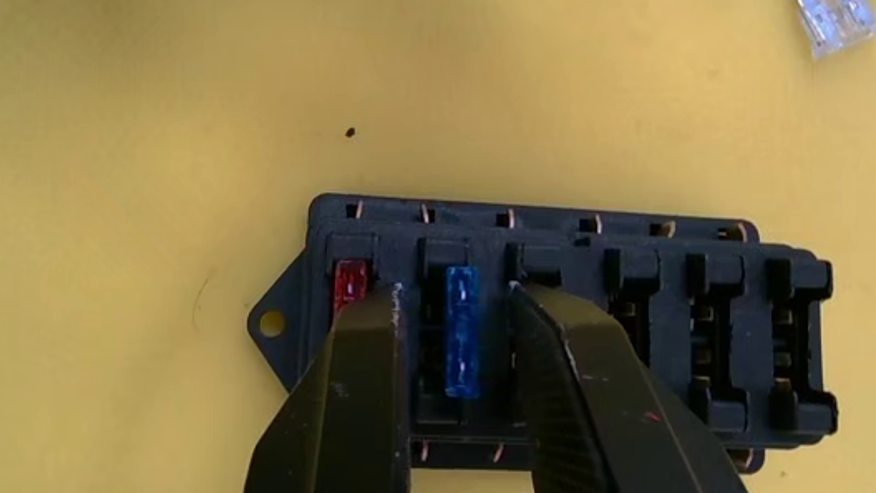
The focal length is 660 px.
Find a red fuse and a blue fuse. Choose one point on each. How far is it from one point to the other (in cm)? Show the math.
Red fuse: at (349, 284), depth ≈ 10.7 cm
Blue fuse: at (460, 331), depth ≈ 10.4 cm
Difference across the image ≈ 1.9 cm
Depth difference = 10.7 − 10.4 = 0.3 cm
Straight-line distance = √(difference across the image² + depth difference²) = √(1.9² + 0.3²) = 1.9 cm
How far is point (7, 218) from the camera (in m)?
0.121
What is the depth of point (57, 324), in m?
0.121
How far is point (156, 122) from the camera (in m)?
0.127
